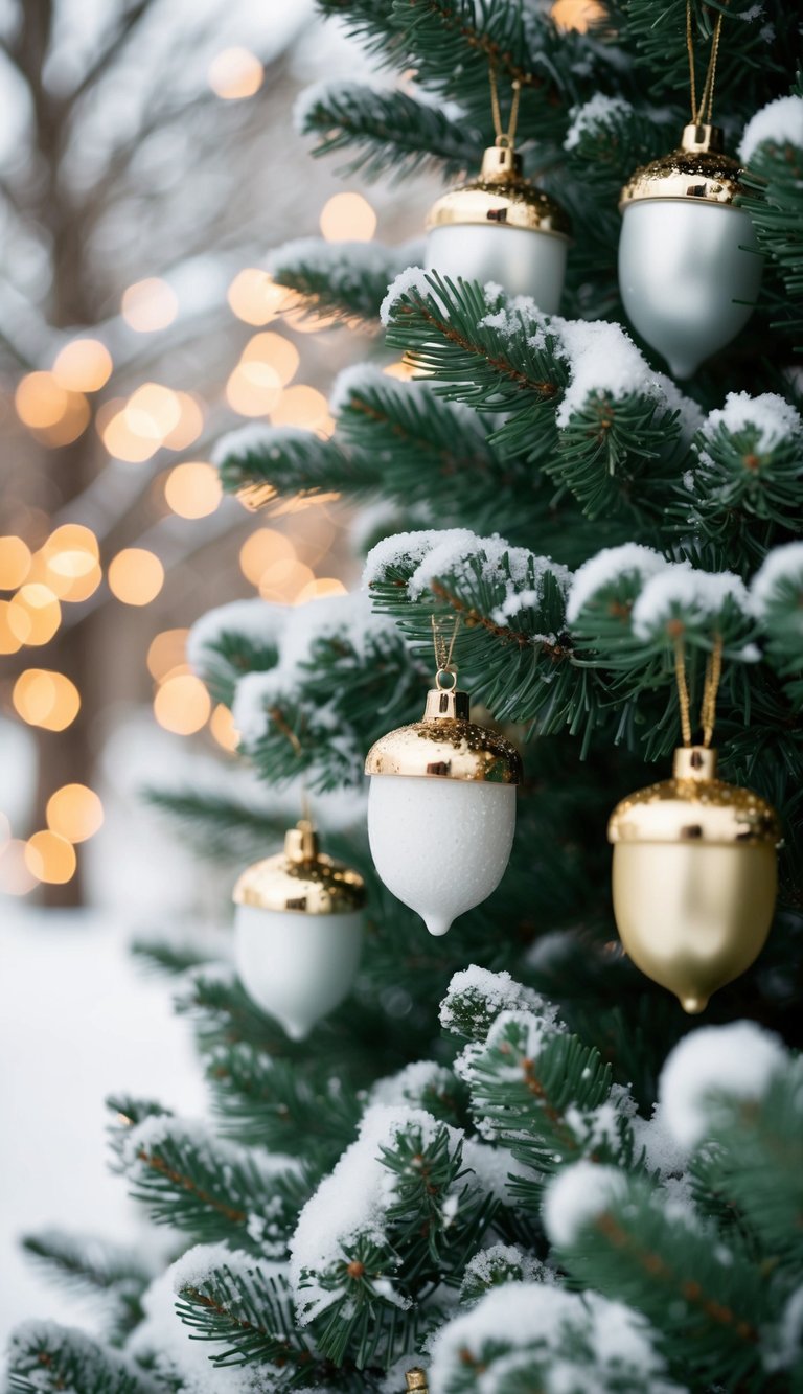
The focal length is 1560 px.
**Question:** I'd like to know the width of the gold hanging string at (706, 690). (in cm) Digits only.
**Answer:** 1

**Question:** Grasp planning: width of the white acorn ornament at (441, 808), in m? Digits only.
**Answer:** 0.04

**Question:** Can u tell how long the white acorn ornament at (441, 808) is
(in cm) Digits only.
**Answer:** 8

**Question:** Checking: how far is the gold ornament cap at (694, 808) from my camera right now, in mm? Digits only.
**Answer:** 410

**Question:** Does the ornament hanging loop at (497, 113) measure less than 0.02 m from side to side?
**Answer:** yes

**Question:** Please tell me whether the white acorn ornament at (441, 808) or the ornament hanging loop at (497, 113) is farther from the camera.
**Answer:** ornament hanging loop

